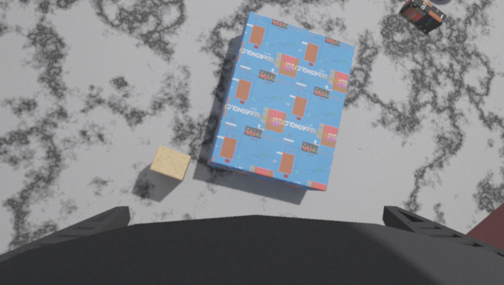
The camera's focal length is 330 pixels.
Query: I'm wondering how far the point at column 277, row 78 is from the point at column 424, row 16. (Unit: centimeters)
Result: 24.8
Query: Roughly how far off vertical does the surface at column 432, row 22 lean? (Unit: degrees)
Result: 0
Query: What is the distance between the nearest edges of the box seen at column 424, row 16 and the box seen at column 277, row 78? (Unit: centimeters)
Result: 13.0
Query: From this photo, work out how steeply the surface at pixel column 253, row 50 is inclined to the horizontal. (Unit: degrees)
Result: 0
